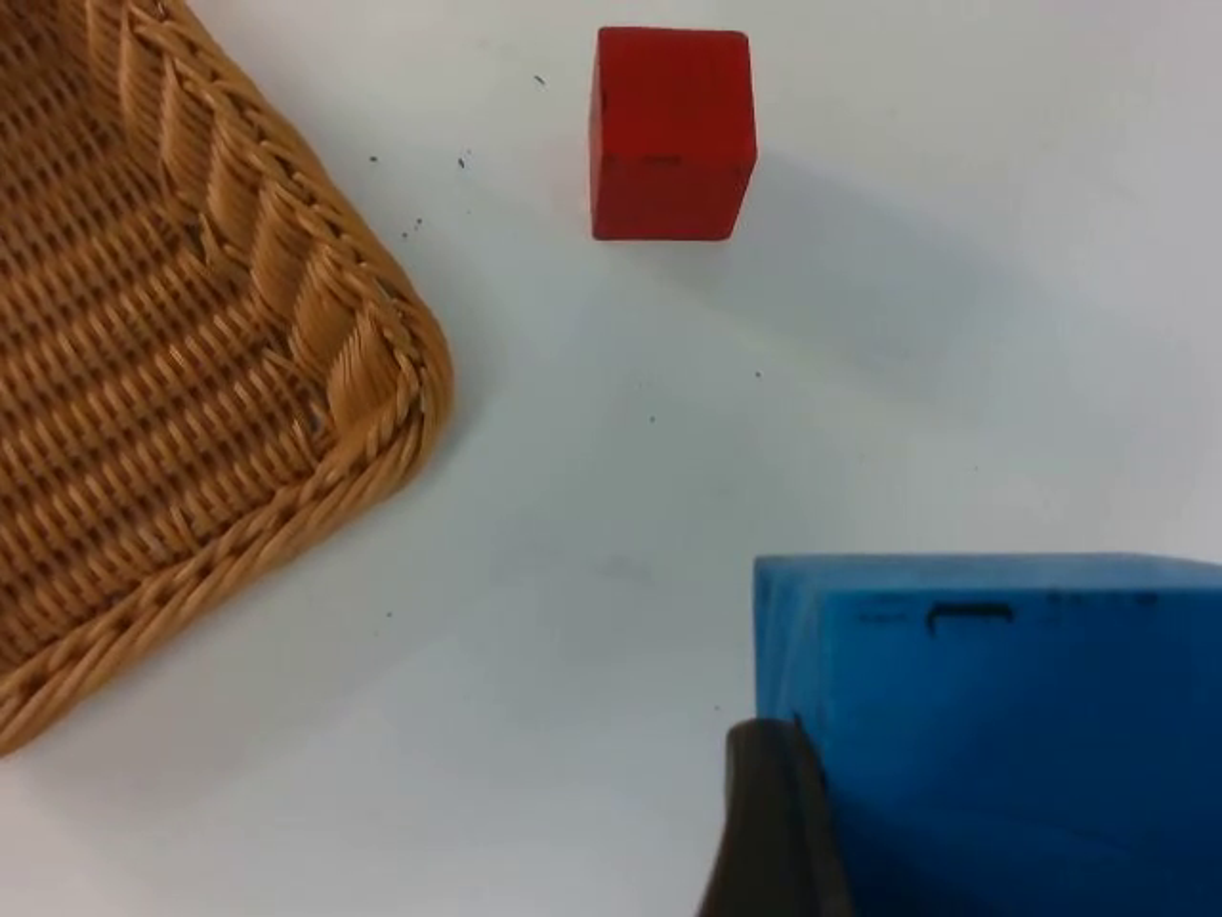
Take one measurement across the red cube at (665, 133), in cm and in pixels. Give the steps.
Real size ≈ 5.2 cm
Endpoints: (591, 133), (755, 135)
Apparent size = √((755 - 591)² + (135 - 133)²) = 164 px
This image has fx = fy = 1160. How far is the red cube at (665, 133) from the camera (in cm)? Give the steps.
Distance = focal length · real size / apparent size = 1160 · 5.2 / 164 = 36.8 cm
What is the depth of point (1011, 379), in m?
0.399
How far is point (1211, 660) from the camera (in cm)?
10.3
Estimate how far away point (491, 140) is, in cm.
41.4
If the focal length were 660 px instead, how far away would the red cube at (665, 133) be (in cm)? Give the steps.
Distance = focal length · real size / apparent size = 660 · 5.2 / 164 = 20.9 cm
